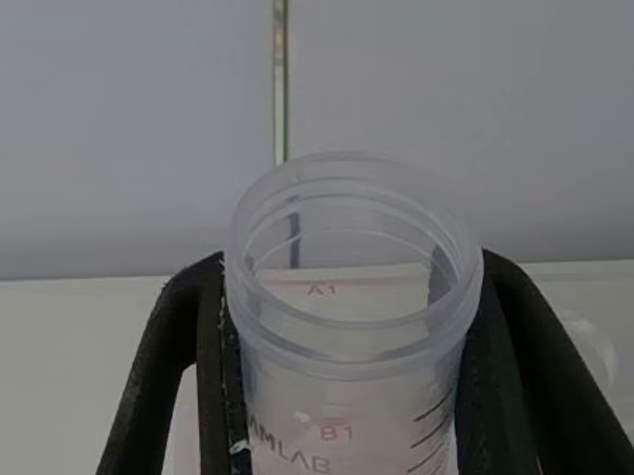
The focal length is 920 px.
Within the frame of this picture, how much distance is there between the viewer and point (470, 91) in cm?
28.2

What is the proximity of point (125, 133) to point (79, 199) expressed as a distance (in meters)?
0.028

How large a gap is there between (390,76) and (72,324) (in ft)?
0.397

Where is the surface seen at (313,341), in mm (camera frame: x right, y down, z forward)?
(0, 9, 80)

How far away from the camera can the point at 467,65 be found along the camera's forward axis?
27.7 cm

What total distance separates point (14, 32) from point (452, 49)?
0.124m

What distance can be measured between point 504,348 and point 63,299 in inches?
8.78

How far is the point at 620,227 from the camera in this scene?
31.5 centimetres

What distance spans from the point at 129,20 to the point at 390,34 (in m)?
0.074

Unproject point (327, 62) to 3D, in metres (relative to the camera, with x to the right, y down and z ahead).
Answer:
(0.003, -0.050, 0.272)

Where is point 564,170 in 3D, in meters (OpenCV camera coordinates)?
(0.079, -0.021, 0.301)

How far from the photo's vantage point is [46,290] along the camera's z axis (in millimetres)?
287

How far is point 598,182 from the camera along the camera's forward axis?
0.999 feet

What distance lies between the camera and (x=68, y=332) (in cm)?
27.0

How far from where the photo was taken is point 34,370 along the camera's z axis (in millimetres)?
256

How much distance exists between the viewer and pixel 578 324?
272 mm

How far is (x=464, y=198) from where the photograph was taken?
0.991 feet
